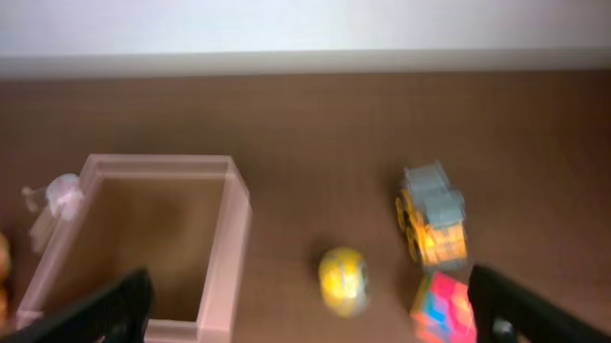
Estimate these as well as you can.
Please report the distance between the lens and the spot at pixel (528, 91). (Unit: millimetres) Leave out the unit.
549

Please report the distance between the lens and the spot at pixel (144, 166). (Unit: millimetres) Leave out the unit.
402

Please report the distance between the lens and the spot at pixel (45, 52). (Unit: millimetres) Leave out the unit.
650

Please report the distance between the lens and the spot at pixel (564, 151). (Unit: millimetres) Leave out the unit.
474

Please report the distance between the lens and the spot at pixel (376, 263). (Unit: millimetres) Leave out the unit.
401

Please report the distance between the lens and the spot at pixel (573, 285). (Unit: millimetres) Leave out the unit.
368

